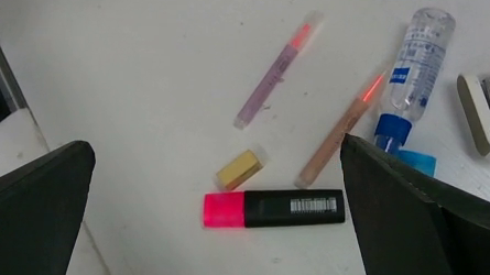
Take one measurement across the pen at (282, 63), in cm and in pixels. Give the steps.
True size ≈ 12.5 cm
Edge pixels: (237, 126), (319, 12)
Size in pixels = √((319 − 237)² + (126 − 12)²) = 140 px
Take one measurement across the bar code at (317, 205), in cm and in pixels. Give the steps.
True size ≈ 3.2 cm
Edge pixels: (291, 205), (336, 205)
Size in pixels = 336 − 291 = 45 px
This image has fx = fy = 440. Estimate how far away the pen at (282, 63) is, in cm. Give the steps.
Depth = focal length × true size / size in pixels = 440 × 12.5 / 140 = 39.3 cm
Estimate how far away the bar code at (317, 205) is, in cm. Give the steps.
Depth = focal length × true size / size in pixels = 440 × 3.2 / 45 = 31.3 cm
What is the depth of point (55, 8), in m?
0.48
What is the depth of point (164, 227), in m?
0.35
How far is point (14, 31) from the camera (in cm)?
48.4
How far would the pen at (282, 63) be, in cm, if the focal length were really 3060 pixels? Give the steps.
Depth = focal length × true size / size in pixels = 3060 × 12.5 / 140 = 273.2 cm
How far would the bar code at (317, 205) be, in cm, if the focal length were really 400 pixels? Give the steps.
Depth = focal length × true size / size in pixels = 400 × 3.2 / 45 = 28.4 cm
